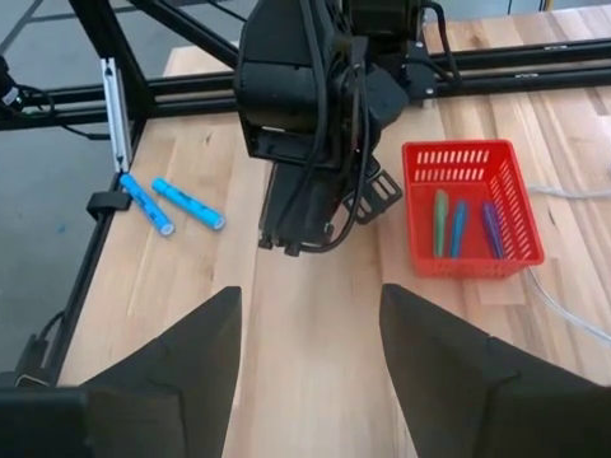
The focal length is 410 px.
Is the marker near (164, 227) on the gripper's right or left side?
I'm going with left.
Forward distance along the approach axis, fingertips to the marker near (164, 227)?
Looks like 37.8 centimeters.
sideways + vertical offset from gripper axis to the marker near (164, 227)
The gripper should go 14.6 centimeters to the left and 11.5 centimeters down.
